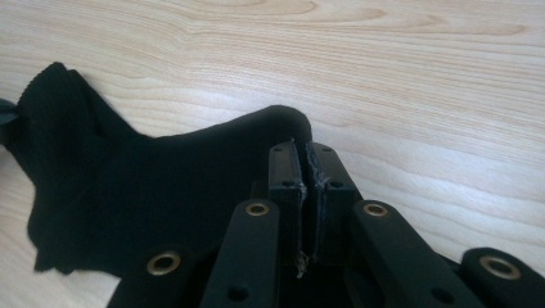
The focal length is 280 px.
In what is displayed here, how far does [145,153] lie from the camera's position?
0.183 m

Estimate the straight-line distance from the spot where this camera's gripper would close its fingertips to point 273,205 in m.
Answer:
0.040

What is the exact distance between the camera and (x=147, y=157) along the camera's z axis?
0.181 meters

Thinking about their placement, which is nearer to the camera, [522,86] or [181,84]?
[522,86]

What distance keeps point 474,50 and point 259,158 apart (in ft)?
0.499

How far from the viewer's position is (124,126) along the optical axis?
7.73 inches

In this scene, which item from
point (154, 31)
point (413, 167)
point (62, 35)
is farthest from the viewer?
point (62, 35)

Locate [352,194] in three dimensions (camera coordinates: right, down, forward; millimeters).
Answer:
(22, 11, 77)

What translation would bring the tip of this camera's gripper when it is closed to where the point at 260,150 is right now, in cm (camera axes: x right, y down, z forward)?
(-1.6, -0.8, 5.5)

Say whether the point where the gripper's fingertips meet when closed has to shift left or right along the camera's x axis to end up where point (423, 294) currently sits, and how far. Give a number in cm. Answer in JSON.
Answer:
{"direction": "right", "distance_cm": 1.7}

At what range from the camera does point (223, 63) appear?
0.206 meters

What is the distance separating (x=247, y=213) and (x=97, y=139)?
0.168 meters

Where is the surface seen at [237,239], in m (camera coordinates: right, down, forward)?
(-0.008, 0.019, 0.062)

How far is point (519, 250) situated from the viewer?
13.1 centimetres

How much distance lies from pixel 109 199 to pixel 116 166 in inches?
0.89

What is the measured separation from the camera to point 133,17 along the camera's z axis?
0.244 meters

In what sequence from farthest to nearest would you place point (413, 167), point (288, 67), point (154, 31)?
point (154, 31) > point (288, 67) > point (413, 167)

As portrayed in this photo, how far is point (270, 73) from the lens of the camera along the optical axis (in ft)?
0.638

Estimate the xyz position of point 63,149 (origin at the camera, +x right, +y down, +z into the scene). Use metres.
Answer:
(-0.143, -0.003, 0.190)

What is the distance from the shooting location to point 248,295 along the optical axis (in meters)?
0.048

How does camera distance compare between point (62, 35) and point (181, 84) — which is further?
point (62, 35)

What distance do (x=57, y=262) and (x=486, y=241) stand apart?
233 millimetres

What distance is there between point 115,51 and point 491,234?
0.933ft

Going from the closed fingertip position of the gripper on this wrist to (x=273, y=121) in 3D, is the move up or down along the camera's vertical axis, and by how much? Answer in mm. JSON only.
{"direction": "up", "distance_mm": 26}

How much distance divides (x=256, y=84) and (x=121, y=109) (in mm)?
102

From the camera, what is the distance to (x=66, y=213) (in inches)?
6.77

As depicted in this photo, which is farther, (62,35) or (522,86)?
(62,35)
